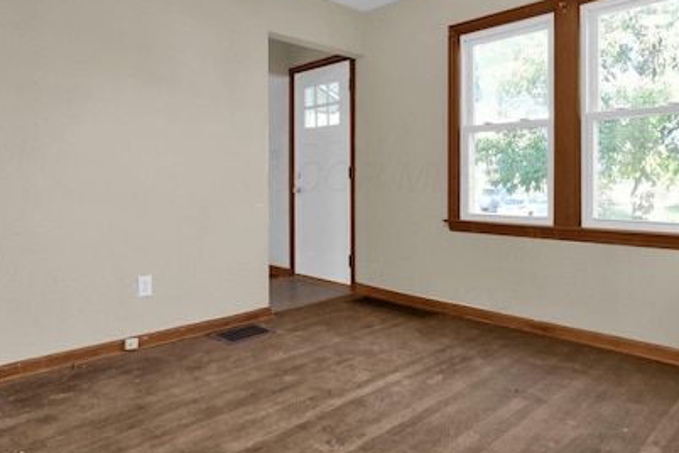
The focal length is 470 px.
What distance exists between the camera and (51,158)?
2722 millimetres

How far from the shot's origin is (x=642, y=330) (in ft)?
9.12

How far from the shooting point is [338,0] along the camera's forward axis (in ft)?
12.9

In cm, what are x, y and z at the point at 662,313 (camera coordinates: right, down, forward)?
(188, 50, 269)

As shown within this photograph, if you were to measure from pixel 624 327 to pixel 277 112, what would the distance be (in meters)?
3.88

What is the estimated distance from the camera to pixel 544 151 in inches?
124

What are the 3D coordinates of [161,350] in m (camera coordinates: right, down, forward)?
(-1.09, 0.75, 3.12)

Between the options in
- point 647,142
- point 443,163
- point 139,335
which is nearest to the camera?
point 647,142

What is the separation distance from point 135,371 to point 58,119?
1470mm

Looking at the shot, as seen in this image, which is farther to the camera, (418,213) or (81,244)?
(418,213)

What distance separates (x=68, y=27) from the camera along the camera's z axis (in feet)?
8.87

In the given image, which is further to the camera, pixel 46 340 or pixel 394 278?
pixel 394 278

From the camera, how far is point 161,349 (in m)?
3.15

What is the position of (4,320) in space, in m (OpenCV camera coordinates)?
(-1.73, 0.47, 2.66)

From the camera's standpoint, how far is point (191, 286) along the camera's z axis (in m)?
3.36

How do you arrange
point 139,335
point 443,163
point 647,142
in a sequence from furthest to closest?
point 443,163
point 139,335
point 647,142

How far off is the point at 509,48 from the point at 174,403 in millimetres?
3080

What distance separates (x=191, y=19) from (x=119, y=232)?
1.48 meters

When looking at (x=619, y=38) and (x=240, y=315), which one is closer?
(x=619, y=38)

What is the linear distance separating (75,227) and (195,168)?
2.62 feet

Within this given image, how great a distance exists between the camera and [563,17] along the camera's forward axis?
2.91 metres

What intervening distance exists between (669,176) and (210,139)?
2938mm

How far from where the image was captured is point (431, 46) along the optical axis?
3729 mm
